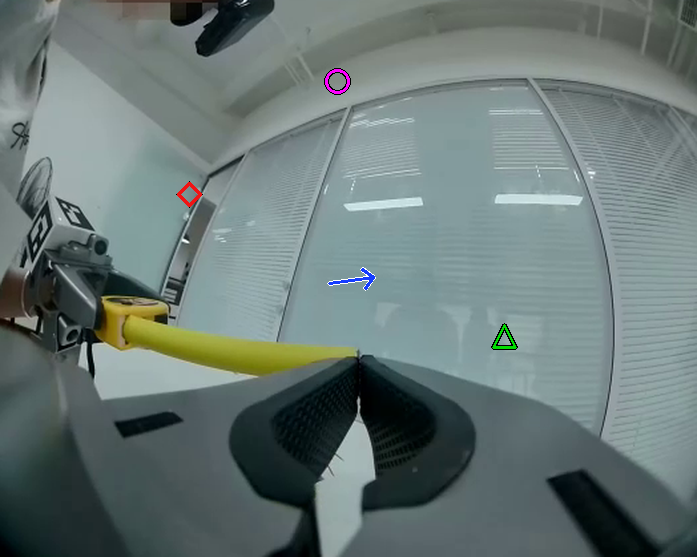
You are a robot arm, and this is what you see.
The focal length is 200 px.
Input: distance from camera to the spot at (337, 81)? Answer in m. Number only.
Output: 1.26
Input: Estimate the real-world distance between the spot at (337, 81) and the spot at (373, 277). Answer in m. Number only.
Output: 1.78
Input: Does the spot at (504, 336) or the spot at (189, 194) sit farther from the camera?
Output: spot at (189, 194)
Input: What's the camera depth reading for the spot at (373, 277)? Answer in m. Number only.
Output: 0.65
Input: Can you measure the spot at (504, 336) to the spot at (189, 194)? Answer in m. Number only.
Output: 2.87
